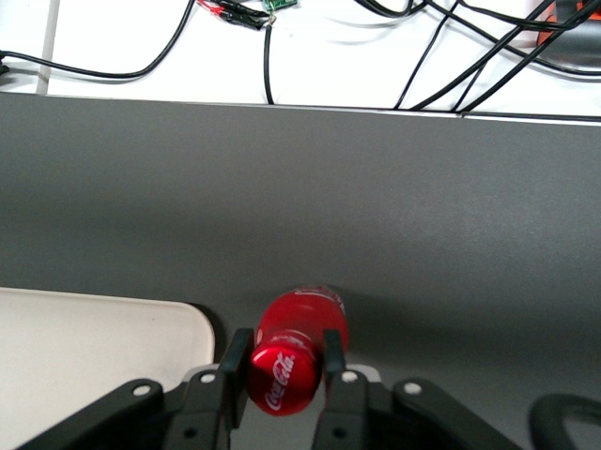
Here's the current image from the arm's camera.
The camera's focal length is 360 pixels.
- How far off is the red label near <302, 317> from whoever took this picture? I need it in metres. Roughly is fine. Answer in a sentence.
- From where the picture was taken, the red label near <302, 317> is about 0.17 m away.
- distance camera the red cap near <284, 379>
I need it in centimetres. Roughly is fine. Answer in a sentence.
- The z-distance from the camera to the red cap near <284, 379> is 13 cm.
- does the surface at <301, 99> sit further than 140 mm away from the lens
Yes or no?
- Yes.
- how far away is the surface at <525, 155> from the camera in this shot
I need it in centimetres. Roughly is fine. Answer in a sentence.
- In this image, the depth of the surface at <525, 155> is roughly 31 cm.
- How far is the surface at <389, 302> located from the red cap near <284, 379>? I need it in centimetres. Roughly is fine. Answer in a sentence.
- A string stretched from the surface at <389, 302> to the red cap near <284, 379> would measure 19 cm.
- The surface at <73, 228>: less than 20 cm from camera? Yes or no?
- No.
